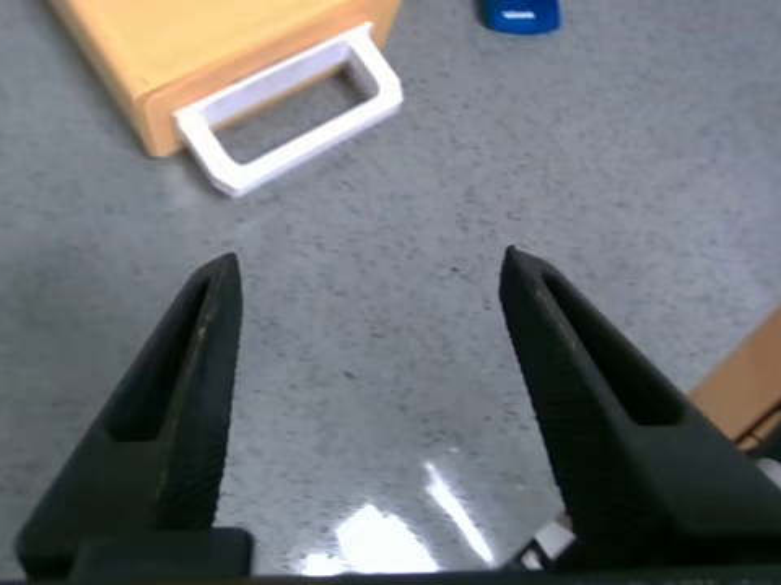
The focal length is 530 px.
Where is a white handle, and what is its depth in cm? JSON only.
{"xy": [350, 49], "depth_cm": 36.3}
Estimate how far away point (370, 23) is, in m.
0.36
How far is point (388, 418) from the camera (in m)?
0.35
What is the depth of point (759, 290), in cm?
42.3
